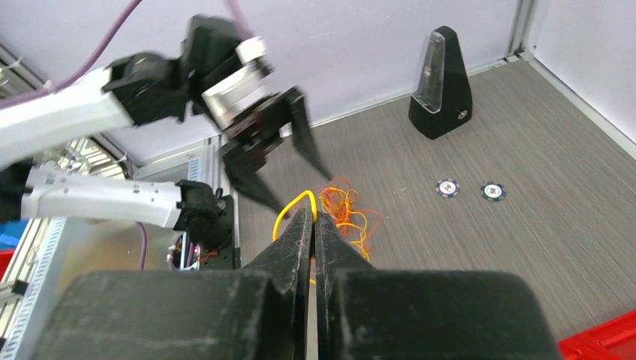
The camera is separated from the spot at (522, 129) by 622 mm.
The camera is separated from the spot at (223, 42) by 335 mm.
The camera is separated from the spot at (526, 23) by 721 mm.
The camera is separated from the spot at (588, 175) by 537 mm.
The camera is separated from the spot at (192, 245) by 662 mm.
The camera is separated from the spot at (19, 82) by 609 mm.
